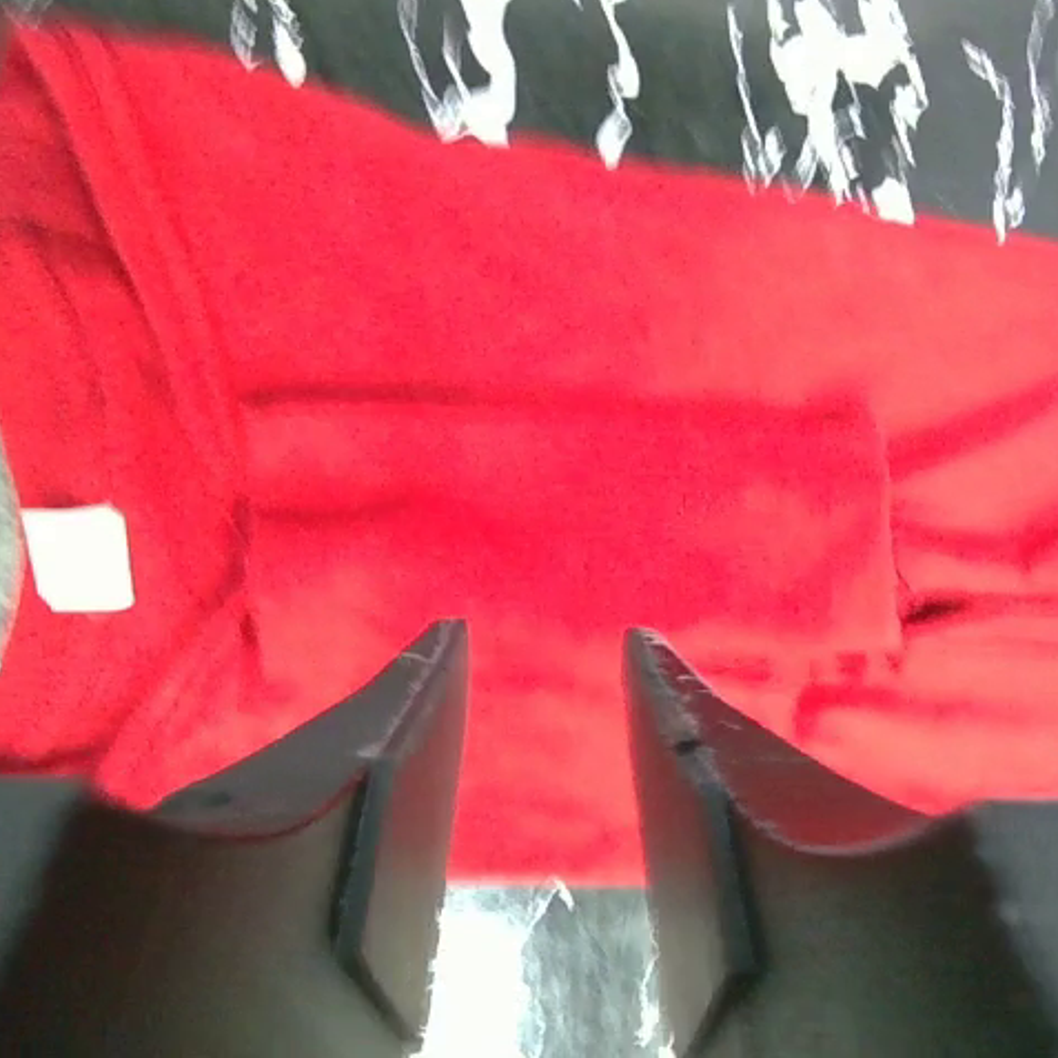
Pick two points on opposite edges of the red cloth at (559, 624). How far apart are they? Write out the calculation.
Actual size ≈ 23.2 cm
Opposite edges: (507, 876), (656, 166)
Apparent size = √((656 − 507)² + (876 − 166)²) = 725 px
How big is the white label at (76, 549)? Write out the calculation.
Actual size ≈ 2.9 cm
Opposite edges: (72, 508), (84, 611)
Apparent size = √((84 − 72)² + (611 − 508)²) = 104 px
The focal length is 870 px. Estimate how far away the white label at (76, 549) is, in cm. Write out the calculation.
Distance from the camera = focal length × actual size / apparent size = 870 × 2.9 / 104 = 24.3 cm
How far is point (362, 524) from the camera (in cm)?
24.0
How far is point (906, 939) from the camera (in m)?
0.042
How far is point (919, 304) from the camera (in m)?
0.279
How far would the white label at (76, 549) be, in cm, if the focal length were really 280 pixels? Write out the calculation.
Distance from the camera = focal length × actual size / apparent size = 280 × 2.9 / 104 = 7.8 cm
